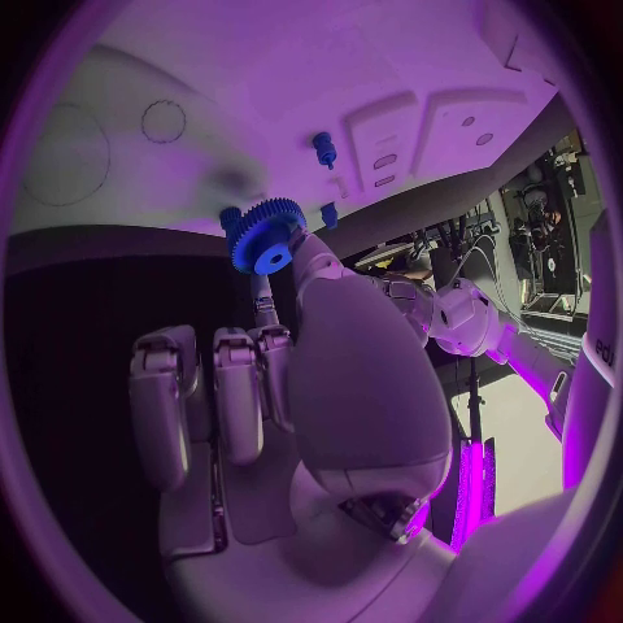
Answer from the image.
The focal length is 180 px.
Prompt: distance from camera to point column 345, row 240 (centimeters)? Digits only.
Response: 41.9

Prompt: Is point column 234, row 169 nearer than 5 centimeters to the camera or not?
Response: Nope

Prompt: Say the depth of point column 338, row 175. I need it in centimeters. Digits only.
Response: 15.4

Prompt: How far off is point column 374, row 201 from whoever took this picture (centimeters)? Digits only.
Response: 23.0

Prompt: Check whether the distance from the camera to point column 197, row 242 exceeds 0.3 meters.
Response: Nope

